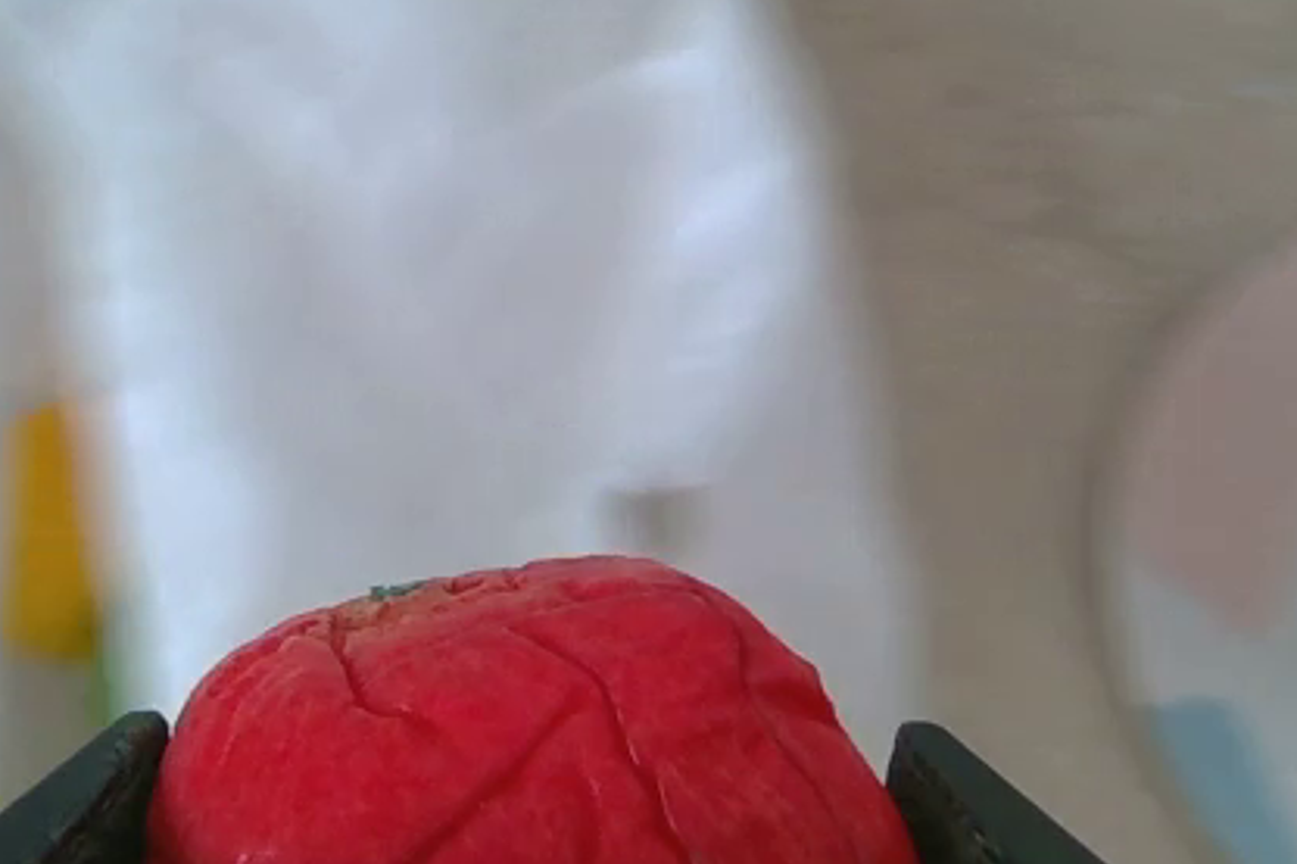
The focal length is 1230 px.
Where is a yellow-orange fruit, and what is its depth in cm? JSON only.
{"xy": [42, 534], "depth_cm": 34.4}
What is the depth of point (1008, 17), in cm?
43.7
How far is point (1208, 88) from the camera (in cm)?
40.3
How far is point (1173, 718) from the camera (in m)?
0.308
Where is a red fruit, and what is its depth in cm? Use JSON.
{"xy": [528, 846], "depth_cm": 6.9}
